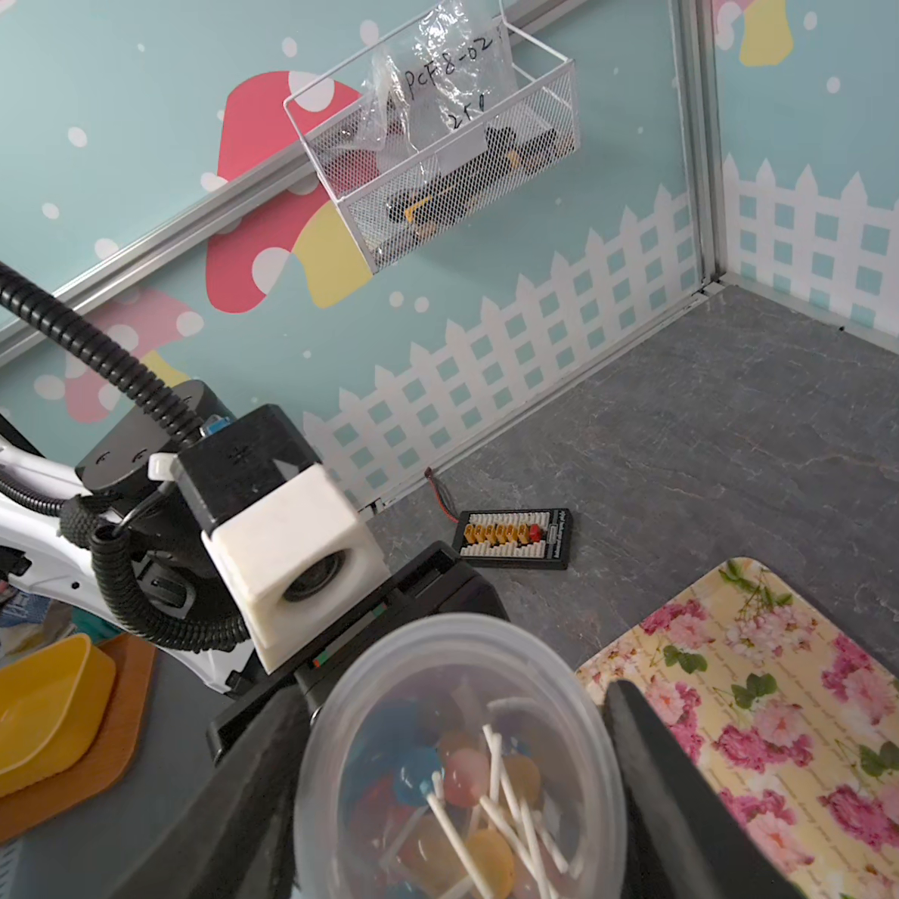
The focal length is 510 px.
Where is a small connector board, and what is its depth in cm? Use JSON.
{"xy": [497, 537], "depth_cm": 61.5}
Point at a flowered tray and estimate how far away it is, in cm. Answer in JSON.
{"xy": [865, 795], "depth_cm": 35.3}
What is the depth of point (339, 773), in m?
0.083
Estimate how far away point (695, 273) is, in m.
0.842
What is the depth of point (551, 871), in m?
0.081
